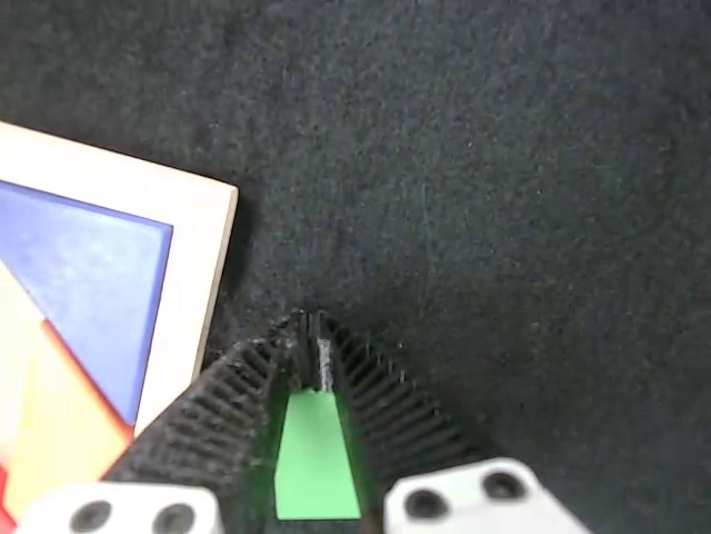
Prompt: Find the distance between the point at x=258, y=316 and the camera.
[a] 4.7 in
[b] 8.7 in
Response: [a]

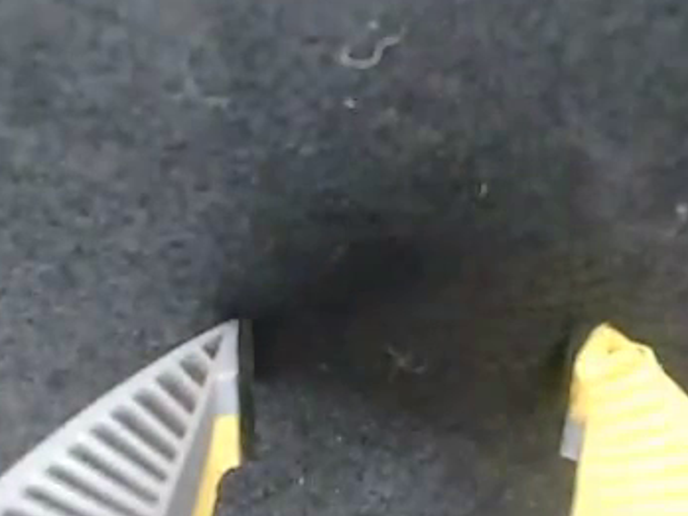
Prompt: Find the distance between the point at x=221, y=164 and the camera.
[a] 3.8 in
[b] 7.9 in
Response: [a]

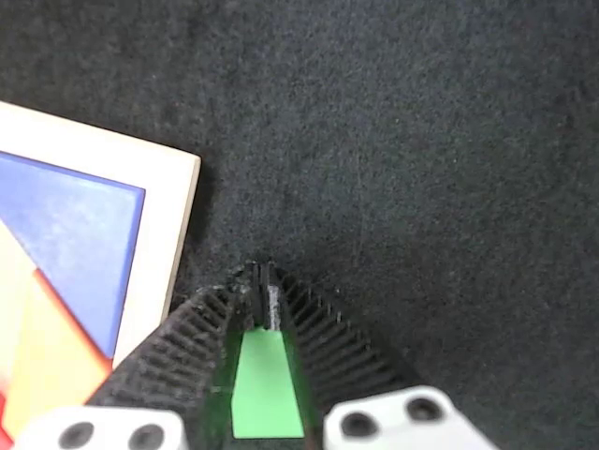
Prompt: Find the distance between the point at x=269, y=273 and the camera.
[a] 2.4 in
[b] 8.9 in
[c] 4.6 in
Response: [c]

